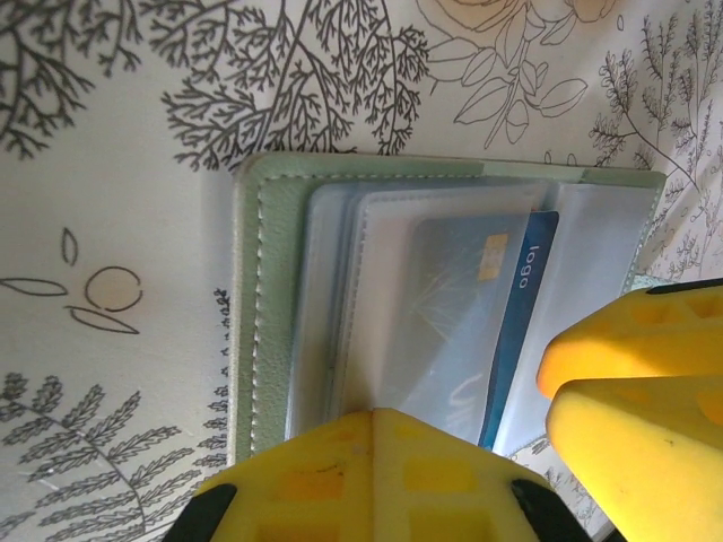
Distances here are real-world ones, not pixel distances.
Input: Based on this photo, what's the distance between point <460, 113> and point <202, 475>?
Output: 9 centimeters
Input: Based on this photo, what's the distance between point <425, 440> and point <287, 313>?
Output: 3 centimeters
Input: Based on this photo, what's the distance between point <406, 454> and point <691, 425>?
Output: 5 centimeters
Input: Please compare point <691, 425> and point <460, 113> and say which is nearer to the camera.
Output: point <691, 425>
